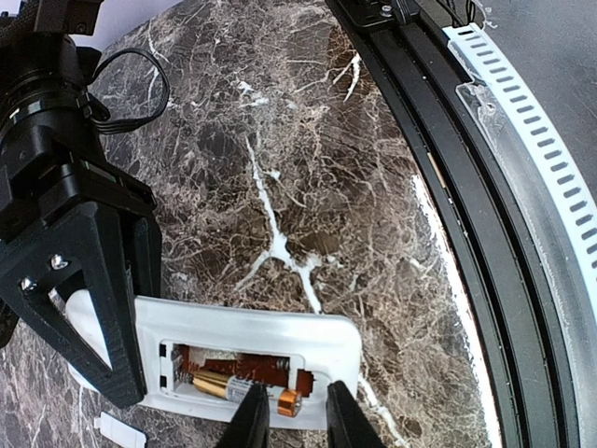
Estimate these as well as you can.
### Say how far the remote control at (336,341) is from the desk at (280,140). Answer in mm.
180 millimeters

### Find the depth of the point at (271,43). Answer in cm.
29.1 centimeters

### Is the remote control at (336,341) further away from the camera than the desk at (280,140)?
nope

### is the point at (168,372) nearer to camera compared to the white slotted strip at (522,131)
yep

